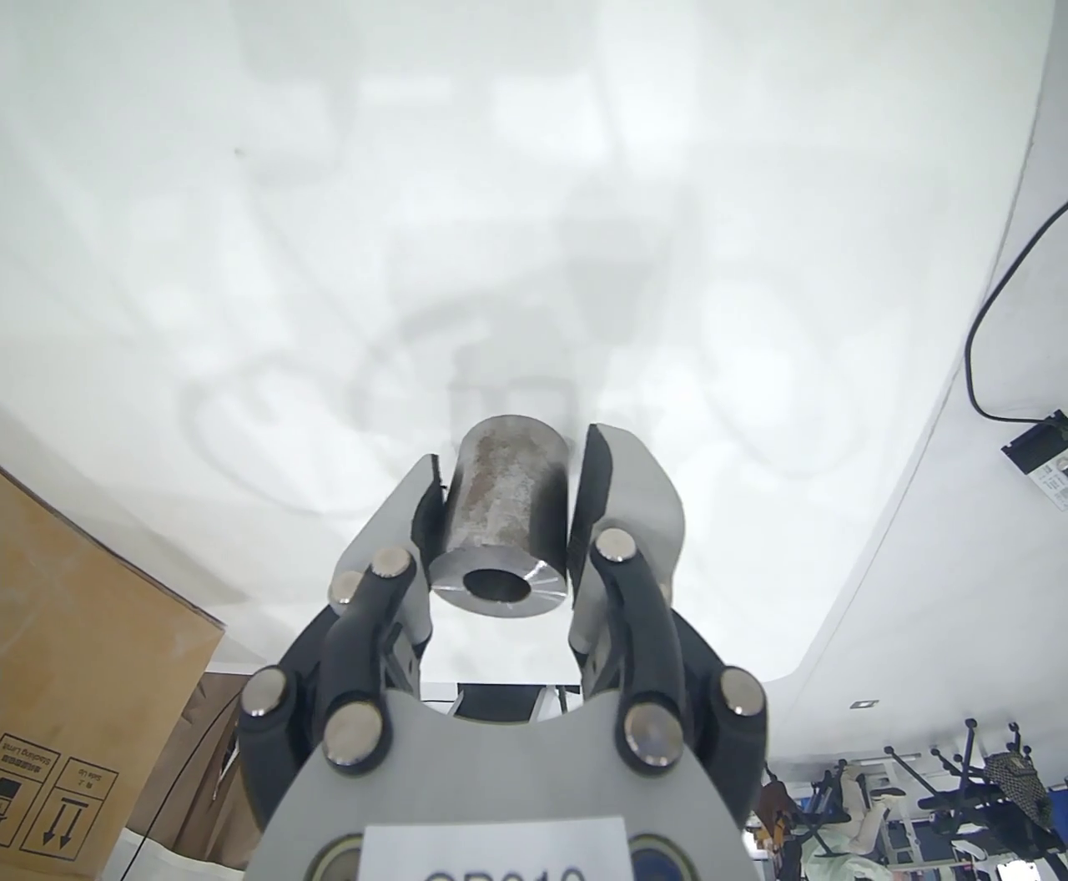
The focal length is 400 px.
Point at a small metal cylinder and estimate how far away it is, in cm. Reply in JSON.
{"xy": [502, 558], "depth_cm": 9.5}
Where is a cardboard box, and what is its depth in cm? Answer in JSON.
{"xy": [105, 656], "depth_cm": 19.9}
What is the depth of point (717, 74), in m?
0.07
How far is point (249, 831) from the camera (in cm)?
77.0
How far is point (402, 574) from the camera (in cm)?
8.2
